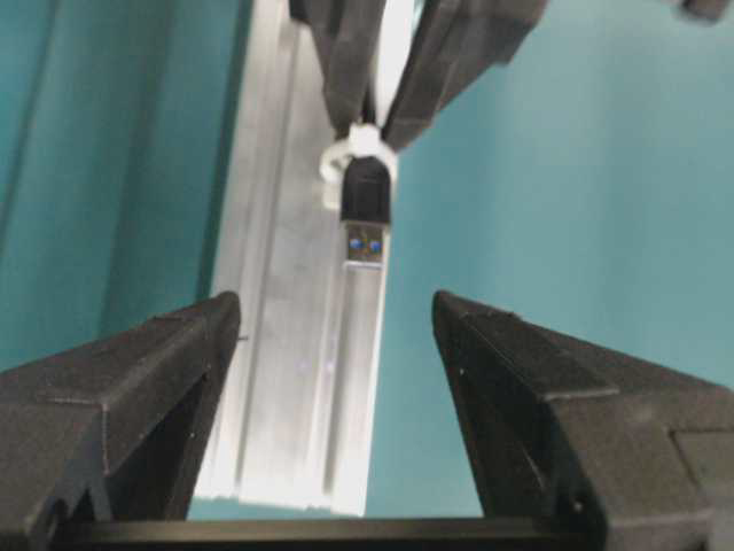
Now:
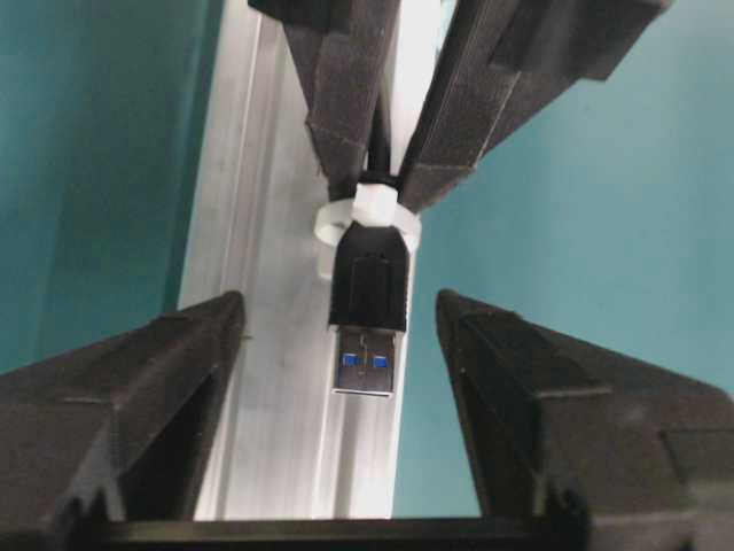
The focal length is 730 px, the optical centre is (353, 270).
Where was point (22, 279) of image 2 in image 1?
[102, 214]
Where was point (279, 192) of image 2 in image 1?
[294, 145]
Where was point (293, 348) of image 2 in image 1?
[305, 257]
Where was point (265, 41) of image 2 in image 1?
[284, 38]
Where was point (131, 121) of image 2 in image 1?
[182, 97]
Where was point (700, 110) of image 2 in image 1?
[615, 88]
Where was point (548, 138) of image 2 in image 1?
[497, 109]
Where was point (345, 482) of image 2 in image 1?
[343, 354]
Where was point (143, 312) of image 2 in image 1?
[193, 238]
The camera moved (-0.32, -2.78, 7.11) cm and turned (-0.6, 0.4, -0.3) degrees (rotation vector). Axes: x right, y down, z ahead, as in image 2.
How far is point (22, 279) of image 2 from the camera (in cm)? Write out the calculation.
In image 1: (102, 214)
Lens distortion: small
Corrected for the turn = (102, 214) rotated by (0.6, -0.4, 0.3) degrees = (96, 205)
Parallax in x = 96 - 22 = 74 px
Pixels from centre = 96 - 353 = -257 px
Depth = (focal length × move right - pixels from centre × move ahead) / parallax = (730 × (-0.32) - (-257) × 7.11) / 74 = (-233.6 - (-1827.27)) / 74 = 1593.67 / 74 = 21.5 cm
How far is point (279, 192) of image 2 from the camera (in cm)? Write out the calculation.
In image 1: (294, 145)
Lens distortion: small
Corrected for the turn = (294, 145) rotated by (0.6, -0.4, 0.3) degrees = (289, 137)
Parallax in y = 137 - 192 = -55 px
Pixels from centre = 137 - 270 = -133 px
Depth = (focal length × move down - pixels from centre × move ahead) / parallax = (730 × (-2.78) - (-133) × 7.11) / (-55) = (-2029.4 - (-945.63)) / (-55) = -1083.77 / (-55) = 19.7 cm
